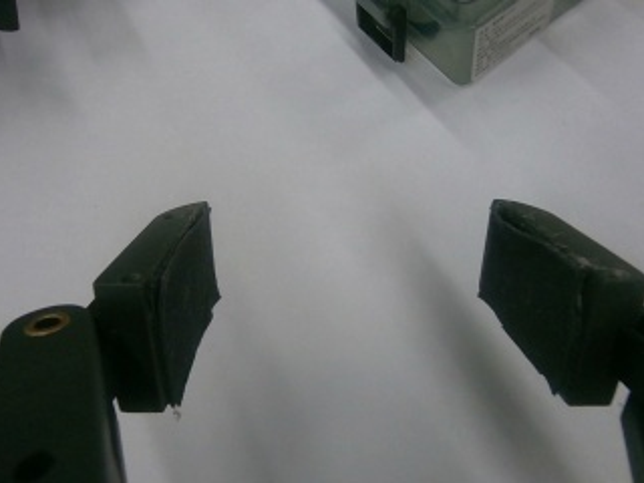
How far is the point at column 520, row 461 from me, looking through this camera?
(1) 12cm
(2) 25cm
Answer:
(1)
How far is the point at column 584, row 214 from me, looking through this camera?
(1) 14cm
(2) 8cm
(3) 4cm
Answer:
(1)
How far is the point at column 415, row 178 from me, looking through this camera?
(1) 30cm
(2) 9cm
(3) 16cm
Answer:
(3)
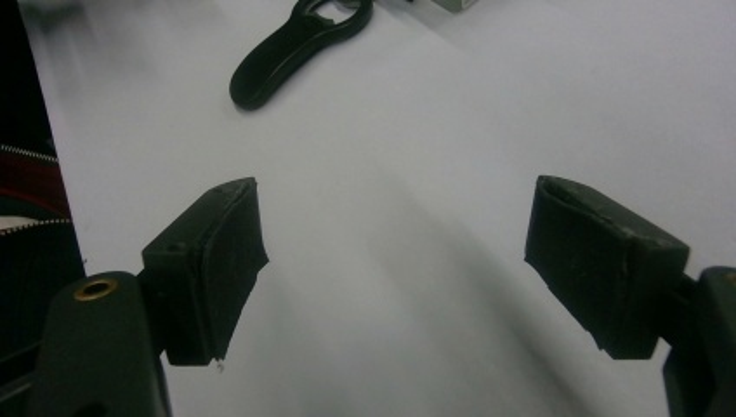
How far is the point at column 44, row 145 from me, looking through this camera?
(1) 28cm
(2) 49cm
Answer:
(1)
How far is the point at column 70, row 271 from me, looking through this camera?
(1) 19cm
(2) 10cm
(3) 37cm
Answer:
(1)
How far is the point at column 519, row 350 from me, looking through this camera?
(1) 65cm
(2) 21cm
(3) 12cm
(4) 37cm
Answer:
(3)
